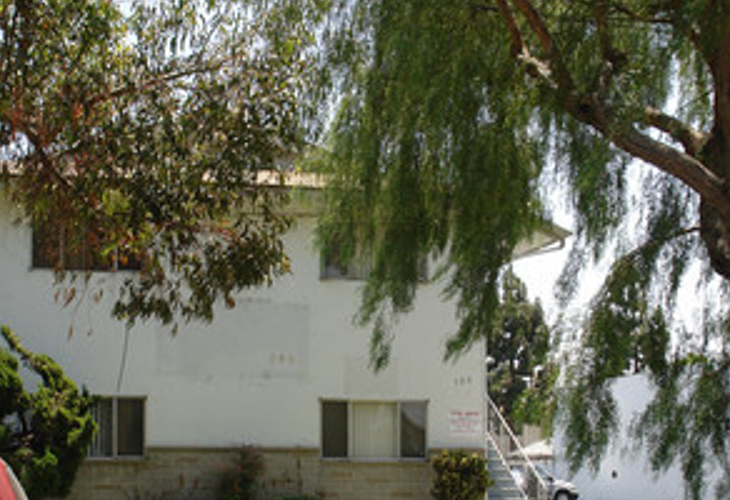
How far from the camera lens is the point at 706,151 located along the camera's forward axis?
11.3m

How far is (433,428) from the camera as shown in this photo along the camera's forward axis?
2054 centimetres

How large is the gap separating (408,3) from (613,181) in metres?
3.01

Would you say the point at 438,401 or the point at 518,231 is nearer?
the point at 518,231

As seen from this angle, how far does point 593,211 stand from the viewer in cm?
1231

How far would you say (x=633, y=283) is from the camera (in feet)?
39.0

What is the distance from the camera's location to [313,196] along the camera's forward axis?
16.5 meters

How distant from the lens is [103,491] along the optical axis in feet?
61.9

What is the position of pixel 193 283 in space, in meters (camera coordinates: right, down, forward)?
(-1.66, 0.32, 12.63)

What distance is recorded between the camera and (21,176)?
12.1 meters

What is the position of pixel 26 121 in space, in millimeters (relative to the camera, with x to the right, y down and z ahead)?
(-2911, -1109, 11208)

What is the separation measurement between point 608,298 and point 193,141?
3.97m

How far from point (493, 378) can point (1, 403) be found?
5574 centimetres

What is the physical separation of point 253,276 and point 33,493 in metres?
5.78

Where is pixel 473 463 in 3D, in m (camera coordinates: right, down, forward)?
(1.64, 3.23, 19.84)

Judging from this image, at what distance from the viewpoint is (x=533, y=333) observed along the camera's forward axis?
1322 cm

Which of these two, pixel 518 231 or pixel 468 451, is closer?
pixel 518 231

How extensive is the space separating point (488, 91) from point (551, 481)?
120 feet

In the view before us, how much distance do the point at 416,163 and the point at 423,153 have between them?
0.11 m

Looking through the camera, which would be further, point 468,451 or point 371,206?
point 468,451

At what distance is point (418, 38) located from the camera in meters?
10.5
